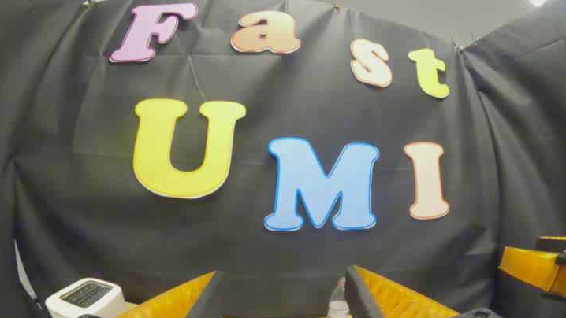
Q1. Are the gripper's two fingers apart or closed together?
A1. The two fingers are apart, with a gap between them.

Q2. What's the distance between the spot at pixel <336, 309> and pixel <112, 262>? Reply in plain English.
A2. That's roughly 696mm.

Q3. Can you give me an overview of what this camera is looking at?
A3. The camera faces a black cloth backdrop with large, colourful letters spread across it in two rows. Two orange-and-black gripper fingers reach in from the bottom, and a white device with a dark screen sits at the lower left. Another yellow-orange and black object is partly visible at the right edge.

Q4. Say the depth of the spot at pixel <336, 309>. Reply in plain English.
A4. About 544mm.

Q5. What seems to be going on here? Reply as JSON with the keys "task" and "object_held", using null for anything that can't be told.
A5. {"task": null, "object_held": null}

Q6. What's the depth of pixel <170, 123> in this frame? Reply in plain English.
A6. Around 678mm.

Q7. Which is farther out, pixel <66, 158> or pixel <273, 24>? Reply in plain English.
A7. Pixel <273, 24> is further away.

